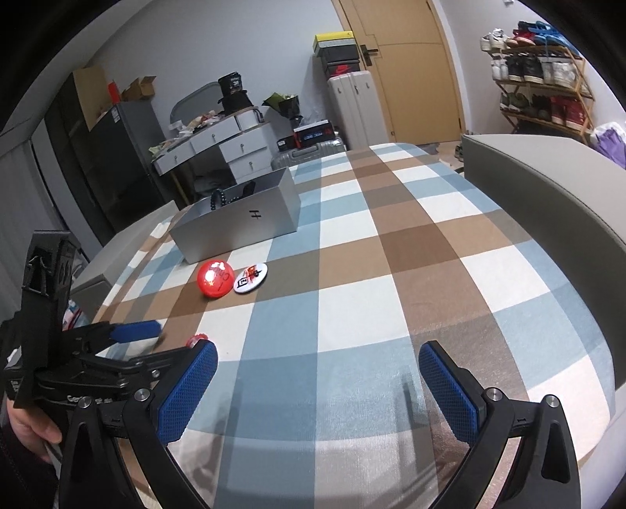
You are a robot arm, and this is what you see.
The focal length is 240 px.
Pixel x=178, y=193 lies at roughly 1.8 meters from the camera.
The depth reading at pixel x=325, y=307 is 0.2 meters.
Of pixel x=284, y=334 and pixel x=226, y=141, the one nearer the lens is pixel x=284, y=334.
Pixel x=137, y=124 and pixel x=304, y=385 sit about 2.3 meters from each other.
